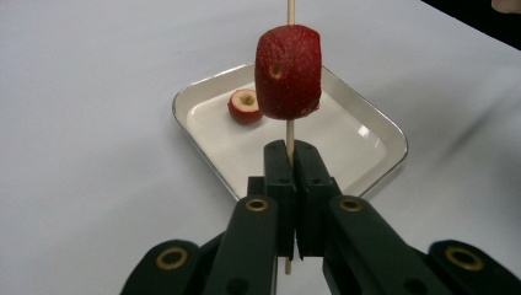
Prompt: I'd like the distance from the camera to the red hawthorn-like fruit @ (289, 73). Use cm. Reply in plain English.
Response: Measured from the camera, the red hawthorn-like fruit @ (289, 73) is 8.3 centimetres away.

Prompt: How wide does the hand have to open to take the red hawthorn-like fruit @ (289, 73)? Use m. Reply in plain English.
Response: The breadth of the red hawthorn-like fruit @ (289, 73) is about 0.021 metres.

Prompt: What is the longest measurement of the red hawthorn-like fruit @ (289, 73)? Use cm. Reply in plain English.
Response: Measured end to end, the red hawthorn-like fruit @ (289, 73) is approximately 3.0 centimetres.

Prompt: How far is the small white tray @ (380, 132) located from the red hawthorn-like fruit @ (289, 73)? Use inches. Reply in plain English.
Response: From the small white tray @ (380, 132) to the red hawthorn-like fruit @ (289, 73) it is 7.0 inches.

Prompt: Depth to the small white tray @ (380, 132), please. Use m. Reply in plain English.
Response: From the viewpoint of this photo, the small white tray @ (380, 132) is 0.232 metres away.

